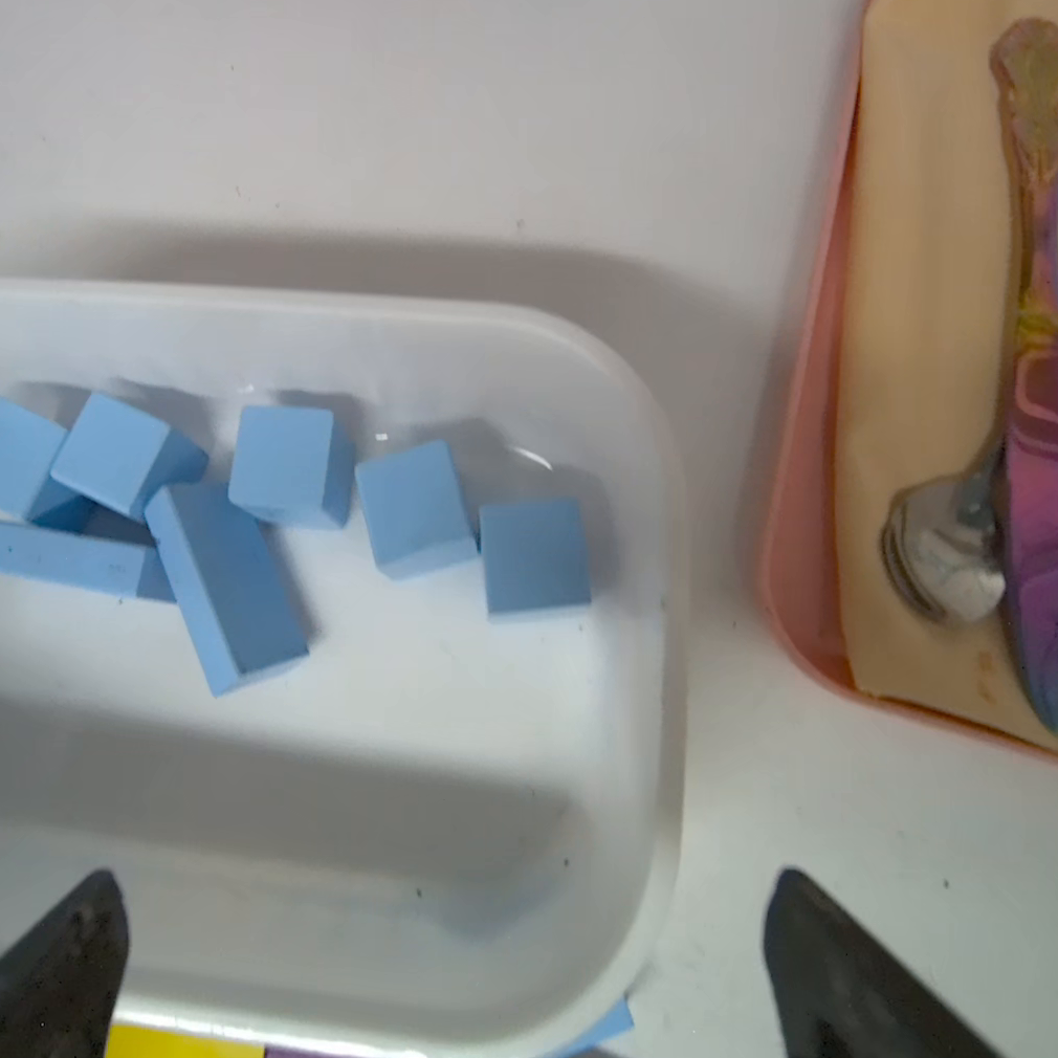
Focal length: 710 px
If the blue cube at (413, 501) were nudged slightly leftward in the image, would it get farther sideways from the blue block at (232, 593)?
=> no
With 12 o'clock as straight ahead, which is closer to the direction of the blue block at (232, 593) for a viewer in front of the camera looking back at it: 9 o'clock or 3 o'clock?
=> 3 o'clock
